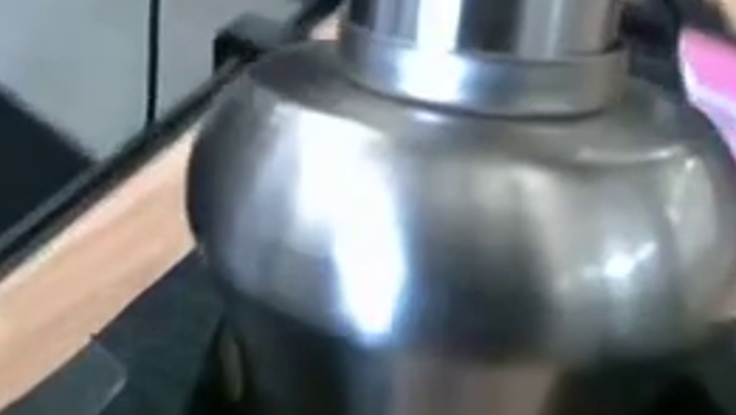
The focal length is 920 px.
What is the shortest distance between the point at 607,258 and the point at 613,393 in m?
0.010

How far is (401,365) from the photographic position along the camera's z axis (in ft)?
0.208

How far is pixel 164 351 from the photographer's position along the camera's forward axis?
0.234 ft

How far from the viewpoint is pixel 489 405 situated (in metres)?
0.064

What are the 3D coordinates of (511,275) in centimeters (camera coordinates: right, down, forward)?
(0.9, 0.4, 6.2)

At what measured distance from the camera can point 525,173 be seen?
2.50 inches

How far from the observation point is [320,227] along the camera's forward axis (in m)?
0.064

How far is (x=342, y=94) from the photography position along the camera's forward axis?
0.067m

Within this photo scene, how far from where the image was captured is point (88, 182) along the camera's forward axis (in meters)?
0.424

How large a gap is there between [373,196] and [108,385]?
0.024 meters

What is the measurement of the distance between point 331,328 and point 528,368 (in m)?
0.013

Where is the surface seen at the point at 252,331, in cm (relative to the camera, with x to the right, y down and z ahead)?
(-0.9, 0.9, 7.0)

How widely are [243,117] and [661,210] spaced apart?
31 mm

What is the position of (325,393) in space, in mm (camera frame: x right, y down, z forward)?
(-3, 13, 67)

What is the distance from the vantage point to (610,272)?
0.208 feet

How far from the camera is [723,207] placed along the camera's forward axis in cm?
7.0
